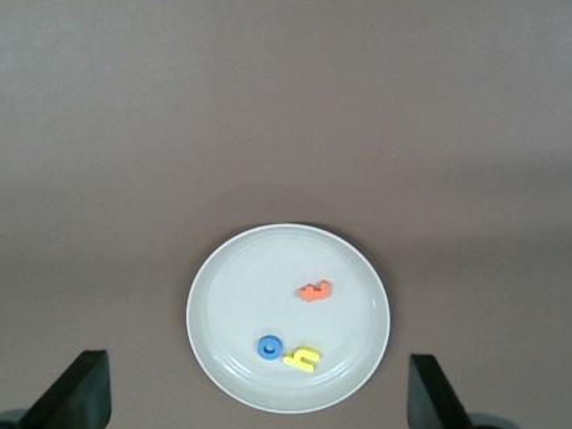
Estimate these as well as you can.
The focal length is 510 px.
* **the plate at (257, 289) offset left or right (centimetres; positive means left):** 2.6
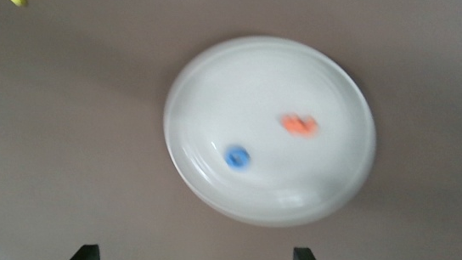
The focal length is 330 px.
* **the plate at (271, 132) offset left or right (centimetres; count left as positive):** -6.3
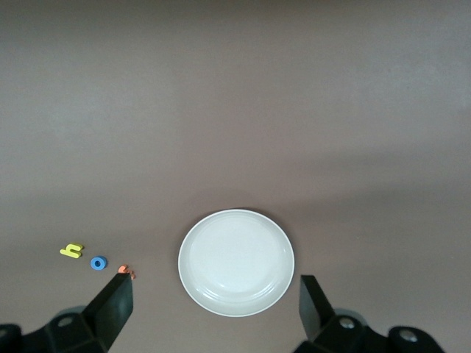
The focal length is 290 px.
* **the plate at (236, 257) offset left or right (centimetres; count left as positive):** -1.3
